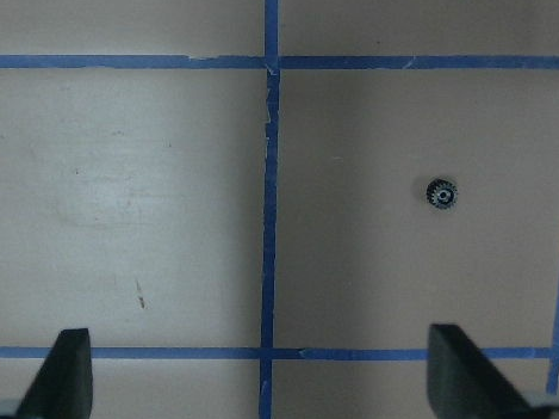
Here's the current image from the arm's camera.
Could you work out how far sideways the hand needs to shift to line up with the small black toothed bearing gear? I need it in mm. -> 162 right
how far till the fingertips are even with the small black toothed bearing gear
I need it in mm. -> 268
